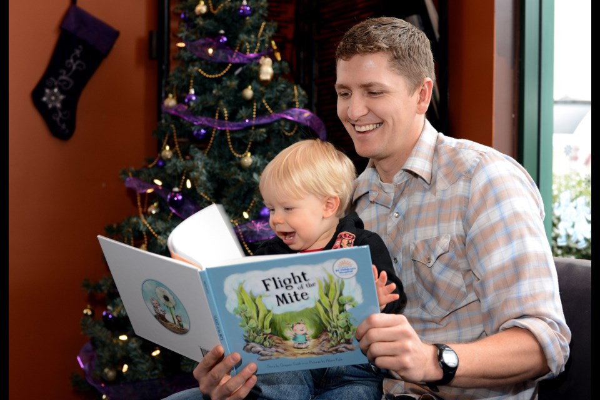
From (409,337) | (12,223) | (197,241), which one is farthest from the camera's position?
(12,223)

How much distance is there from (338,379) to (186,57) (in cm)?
186

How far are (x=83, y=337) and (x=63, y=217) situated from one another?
2.28ft

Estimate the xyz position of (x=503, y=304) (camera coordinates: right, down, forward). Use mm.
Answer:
(408, 210, 1327)

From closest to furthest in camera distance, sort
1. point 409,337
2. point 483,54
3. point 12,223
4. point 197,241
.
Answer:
point 409,337
point 197,241
point 483,54
point 12,223

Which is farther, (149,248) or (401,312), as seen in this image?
(149,248)

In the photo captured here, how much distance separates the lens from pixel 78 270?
12.2 feet

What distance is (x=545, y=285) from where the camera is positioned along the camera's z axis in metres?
1.31

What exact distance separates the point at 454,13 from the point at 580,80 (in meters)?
0.64

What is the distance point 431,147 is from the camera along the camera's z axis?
167 centimetres

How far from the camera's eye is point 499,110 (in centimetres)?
283

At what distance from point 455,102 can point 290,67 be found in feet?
3.92

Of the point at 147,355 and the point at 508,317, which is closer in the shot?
the point at 508,317

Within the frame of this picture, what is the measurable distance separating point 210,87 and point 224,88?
10cm

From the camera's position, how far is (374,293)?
120 centimetres

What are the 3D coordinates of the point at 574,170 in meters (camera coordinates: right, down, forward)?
(1.16, -0.12, 2.81)

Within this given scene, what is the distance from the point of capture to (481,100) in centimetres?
288

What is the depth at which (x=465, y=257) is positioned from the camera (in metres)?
1.49

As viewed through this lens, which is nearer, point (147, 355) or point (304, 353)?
point (304, 353)

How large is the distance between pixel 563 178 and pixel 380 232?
57.5 inches

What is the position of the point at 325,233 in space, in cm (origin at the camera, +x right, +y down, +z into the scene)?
(7, 9, 172)

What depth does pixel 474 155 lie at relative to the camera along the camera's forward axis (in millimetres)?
1543

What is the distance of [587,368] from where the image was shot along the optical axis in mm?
1546
